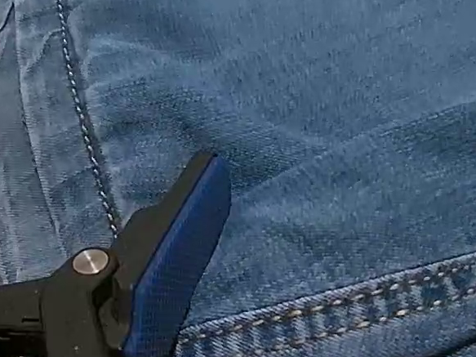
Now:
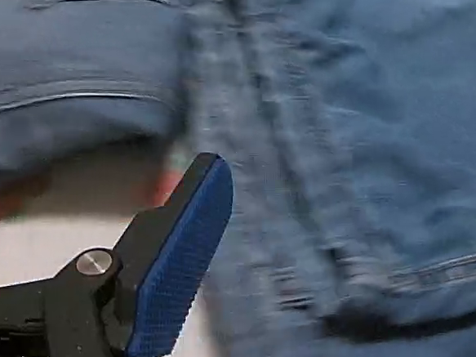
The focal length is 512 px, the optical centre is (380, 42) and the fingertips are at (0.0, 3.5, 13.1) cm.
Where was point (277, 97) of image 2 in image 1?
[35, 31]
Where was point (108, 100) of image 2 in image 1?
out of view
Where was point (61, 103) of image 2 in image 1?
out of view
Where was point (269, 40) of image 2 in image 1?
out of view
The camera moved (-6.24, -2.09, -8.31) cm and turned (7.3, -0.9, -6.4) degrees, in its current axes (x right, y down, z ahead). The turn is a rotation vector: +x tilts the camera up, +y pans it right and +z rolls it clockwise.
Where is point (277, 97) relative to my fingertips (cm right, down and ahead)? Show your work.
Match in image 1: (35, 31)
Lens distortion: too large to triangulate
Depth ≈ 20.9 cm
Right of the camera = (x - centre x) · depth / focal length = (277 - 380) · 20.9 / 512 = -4.2 cm
Down from the camera = (y - centre y) · depth / focal length = (97 - 42) · 20.9 / 512 = 2.2 cm
From the fingertips = (right, down, depth) - fingertips = (-4.2, 2.2, 20.9) - (0.0, 3.5, 13.1) = (-4.2, -1.3, 7.8) cm
Between the fingers? no
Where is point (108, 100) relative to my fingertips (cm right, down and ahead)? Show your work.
Match in image 1: out of view, so can't triangulate
Depth ≈ 20.4 cm
Right of the camera ≈ -12.1 cm
Down from the camera ≈ 2.6 cm
From the fingertips = (right, down, depth) - fingertips = (-12.1, 2.6, 20.4) - (0.0, 3.5, 13.1) = (-12.1, -0.9, 7.3) cm
Between the fingers? no
